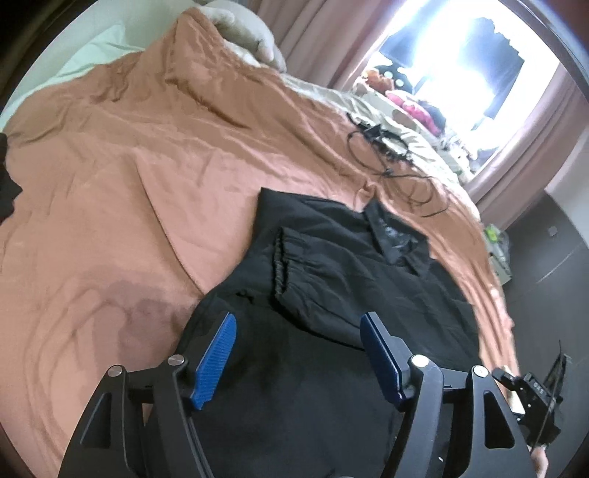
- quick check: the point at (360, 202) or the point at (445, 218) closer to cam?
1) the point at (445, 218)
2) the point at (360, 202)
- 2)
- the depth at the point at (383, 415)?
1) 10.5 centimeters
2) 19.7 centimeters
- 2)
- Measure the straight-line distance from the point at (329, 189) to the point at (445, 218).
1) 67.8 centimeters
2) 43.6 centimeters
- 2)
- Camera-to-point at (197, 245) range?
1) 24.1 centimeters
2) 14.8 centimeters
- 1)
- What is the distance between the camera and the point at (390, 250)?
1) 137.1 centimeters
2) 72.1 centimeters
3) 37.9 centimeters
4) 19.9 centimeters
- 3)
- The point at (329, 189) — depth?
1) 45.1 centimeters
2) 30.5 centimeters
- 1)
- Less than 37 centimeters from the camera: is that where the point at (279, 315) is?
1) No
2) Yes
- 2)
